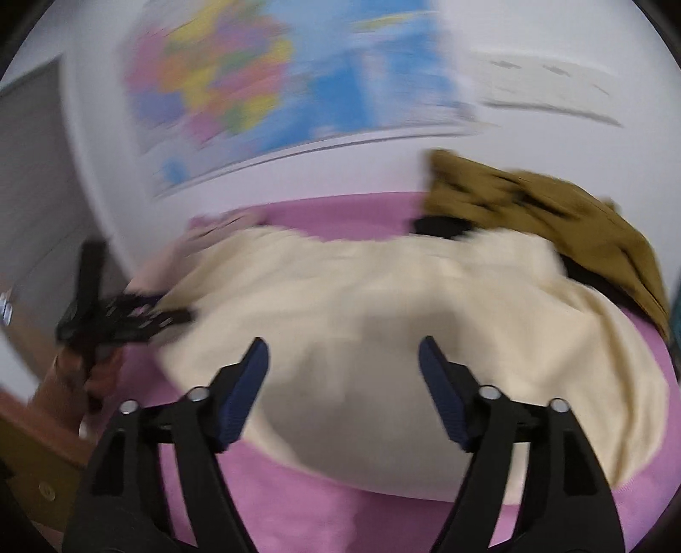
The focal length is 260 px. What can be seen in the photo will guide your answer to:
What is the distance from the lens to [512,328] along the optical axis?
0.507 ft

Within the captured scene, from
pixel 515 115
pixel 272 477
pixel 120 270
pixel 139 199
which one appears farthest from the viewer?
pixel 120 270

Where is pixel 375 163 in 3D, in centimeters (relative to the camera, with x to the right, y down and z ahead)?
(6.0, -19.2, 41.8)

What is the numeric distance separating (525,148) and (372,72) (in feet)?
0.866

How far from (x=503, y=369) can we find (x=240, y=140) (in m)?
0.586

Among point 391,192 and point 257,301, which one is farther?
point 391,192

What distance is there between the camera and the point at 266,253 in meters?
0.326

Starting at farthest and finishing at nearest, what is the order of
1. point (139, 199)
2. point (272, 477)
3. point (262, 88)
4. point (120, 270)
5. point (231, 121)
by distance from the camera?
point (120, 270) > point (139, 199) > point (231, 121) > point (262, 88) > point (272, 477)

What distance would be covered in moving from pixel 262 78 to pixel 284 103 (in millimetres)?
74

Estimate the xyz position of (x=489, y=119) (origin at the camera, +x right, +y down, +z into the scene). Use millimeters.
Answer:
(221, -233, 294)

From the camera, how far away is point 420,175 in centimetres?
39.9

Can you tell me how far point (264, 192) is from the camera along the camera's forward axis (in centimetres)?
54.6

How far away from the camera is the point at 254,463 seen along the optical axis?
0.166 meters

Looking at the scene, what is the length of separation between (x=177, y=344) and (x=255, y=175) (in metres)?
0.415

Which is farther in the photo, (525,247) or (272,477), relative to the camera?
(525,247)

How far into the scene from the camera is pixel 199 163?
0.563 meters

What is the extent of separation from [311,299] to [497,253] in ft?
0.605

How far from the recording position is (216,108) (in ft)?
1.465

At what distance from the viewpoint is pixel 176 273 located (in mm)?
393

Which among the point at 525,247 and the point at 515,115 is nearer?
the point at 525,247

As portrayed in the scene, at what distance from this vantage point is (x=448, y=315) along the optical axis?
187 mm

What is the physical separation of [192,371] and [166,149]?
2.273 feet

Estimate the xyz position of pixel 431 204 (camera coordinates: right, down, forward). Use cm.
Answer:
(11.7, -9.3, 31.8)
